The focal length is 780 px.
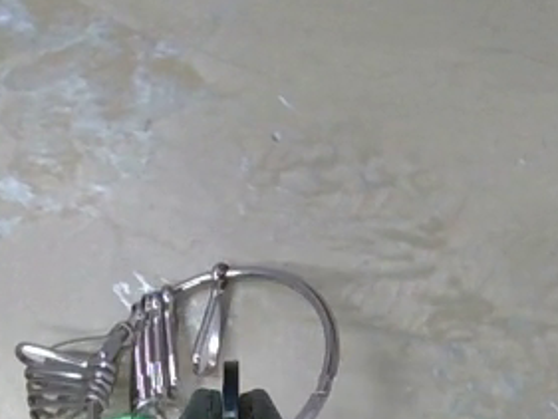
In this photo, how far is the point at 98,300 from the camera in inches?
10.83

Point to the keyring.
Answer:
[328, 346]

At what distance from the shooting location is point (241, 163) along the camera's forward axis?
0.912 feet

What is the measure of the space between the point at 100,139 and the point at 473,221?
13.7cm

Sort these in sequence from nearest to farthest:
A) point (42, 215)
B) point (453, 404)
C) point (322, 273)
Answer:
1. point (453, 404)
2. point (322, 273)
3. point (42, 215)

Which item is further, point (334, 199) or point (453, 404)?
point (334, 199)

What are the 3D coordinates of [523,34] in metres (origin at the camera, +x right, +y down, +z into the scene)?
(0.079, -0.056, 0.269)

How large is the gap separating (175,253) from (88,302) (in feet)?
0.121

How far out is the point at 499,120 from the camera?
0.862 feet

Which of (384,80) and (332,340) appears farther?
(384,80)

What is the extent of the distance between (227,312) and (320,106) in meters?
0.078

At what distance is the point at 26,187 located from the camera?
0.294 metres

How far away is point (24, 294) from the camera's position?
28.2 centimetres

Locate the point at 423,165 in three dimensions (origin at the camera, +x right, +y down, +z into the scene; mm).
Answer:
(47, -14, 264)

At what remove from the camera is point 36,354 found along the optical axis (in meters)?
0.274

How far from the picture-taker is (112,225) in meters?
0.282

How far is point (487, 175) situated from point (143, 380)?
0.133m

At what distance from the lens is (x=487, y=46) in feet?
0.888
